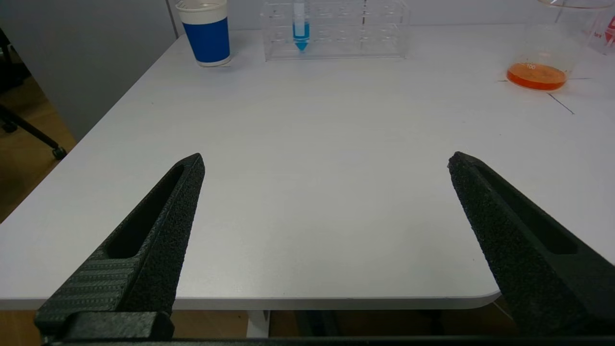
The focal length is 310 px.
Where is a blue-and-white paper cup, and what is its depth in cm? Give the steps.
Location: (205, 31)
Opposite edges: (186, 34), (228, 31)
Apparent span = √((228 − 186)² + (34 − 31)²) = 42 px
Actual span ≈ 6.8 cm
Depth = focal length × actual span / apparent span = 310 × 6.8 / 42 = 50.2 cm
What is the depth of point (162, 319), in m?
0.06
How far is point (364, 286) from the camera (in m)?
0.23
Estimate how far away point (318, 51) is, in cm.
56.2
